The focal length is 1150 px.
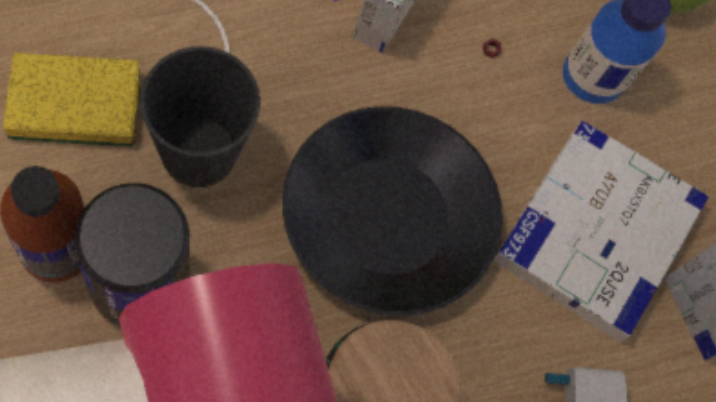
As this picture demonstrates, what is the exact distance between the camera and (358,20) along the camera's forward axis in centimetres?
88.6

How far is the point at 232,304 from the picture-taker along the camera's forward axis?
521 mm

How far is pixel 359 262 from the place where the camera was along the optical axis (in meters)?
0.851

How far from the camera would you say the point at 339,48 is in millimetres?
910

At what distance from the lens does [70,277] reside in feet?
2.674

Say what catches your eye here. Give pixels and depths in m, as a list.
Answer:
- box [602, 231]: 0.866 m
- jar [394, 395]: 0.717 m

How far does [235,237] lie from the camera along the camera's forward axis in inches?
33.37

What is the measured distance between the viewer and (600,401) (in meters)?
0.821
